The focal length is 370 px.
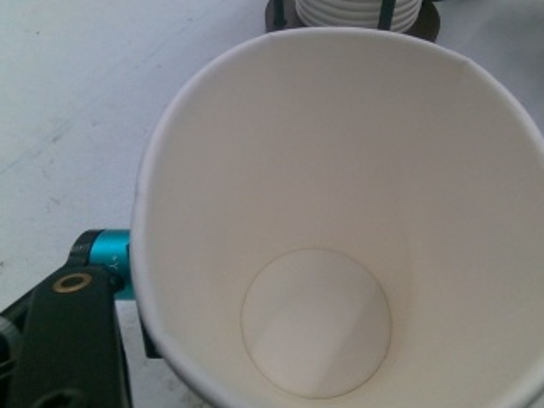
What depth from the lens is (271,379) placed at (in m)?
0.11

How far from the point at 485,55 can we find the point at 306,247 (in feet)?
0.59

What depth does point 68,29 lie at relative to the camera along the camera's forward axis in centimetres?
24.9

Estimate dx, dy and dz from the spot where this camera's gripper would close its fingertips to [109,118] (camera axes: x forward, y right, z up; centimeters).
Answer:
(8.8, -10.3, 5.3)

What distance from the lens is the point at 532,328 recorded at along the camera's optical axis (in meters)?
0.06

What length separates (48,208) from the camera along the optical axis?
17.2 centimetres

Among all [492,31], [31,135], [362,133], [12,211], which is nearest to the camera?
[362,133]

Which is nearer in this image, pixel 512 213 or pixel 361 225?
pixel 512 213

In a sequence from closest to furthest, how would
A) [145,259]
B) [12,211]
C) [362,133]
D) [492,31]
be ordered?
[145,259] → [362,133] → [12,211] → [492,31]

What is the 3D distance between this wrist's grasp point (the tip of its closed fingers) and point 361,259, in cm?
1.8

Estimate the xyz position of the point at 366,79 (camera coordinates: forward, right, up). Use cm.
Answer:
(8.7, 2.3, 3.0)

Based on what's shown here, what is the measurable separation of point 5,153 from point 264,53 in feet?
0.55

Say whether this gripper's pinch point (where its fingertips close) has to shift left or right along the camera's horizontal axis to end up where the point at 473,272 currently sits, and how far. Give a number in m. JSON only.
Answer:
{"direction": "right", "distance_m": 0.027}

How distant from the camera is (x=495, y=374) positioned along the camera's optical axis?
5.7 centimetres

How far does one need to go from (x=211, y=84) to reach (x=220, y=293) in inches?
2.07

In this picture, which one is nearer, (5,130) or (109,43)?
(5,130)

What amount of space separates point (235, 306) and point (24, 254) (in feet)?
0.34

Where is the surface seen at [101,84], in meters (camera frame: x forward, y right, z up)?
(0.217, -0.097, 0.069)

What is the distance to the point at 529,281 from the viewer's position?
0.215 ft

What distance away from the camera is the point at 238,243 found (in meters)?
0.10

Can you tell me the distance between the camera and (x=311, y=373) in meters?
0.11

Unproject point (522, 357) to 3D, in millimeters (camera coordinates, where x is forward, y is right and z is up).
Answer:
(56, 40, -25)

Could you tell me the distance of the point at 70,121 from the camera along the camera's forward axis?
20.1 centimetres

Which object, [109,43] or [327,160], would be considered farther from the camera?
[109,43]

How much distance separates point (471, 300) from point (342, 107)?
0.175 feet

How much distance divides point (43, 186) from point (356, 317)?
154 millimetres

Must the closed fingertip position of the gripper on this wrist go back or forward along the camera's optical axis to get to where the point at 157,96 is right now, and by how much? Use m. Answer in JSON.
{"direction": "forward", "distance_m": 0.096}
